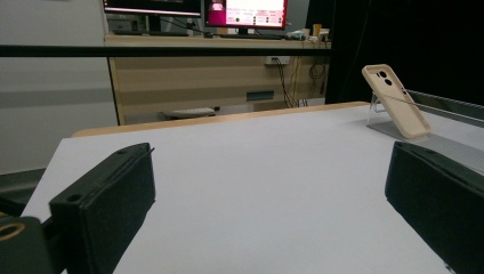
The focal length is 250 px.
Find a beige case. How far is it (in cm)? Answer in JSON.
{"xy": [395, 99], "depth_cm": 47.1}
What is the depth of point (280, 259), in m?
0.206
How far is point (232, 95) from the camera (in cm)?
163.5
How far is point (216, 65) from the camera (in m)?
1.505
